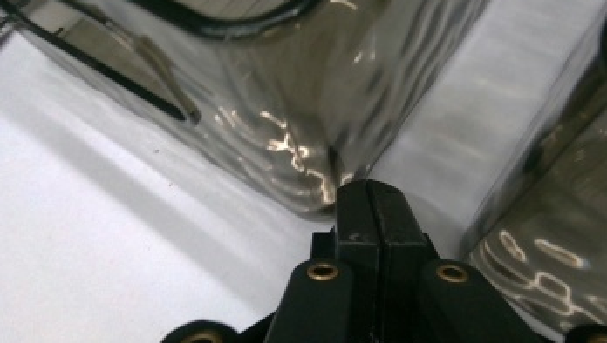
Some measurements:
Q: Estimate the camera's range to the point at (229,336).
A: 5.7 cm
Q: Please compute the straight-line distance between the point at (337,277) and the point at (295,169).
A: 2.8 cm
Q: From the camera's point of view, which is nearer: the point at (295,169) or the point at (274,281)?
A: The point at (295,169)
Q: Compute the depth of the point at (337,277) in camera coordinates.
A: 6.5 cm
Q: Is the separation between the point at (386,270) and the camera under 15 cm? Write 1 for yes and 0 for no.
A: 1
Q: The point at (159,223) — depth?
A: 12.3 cm
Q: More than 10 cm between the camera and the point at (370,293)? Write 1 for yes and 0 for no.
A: 0
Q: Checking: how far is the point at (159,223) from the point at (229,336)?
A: 7.4 cm
